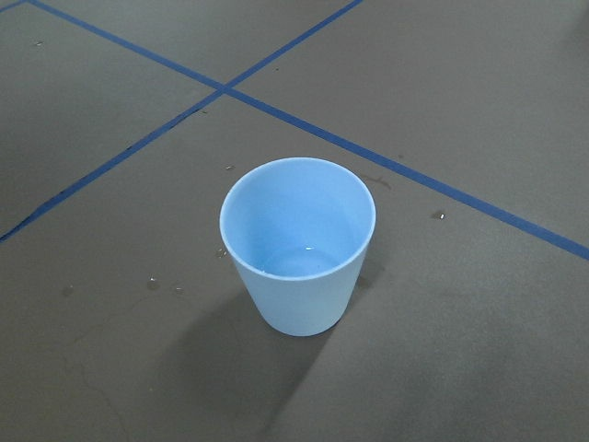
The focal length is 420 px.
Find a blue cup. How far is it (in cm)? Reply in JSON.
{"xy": [297, 221], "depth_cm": 25.6}
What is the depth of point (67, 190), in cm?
34.3
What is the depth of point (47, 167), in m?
0.361
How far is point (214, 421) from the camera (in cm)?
22.3
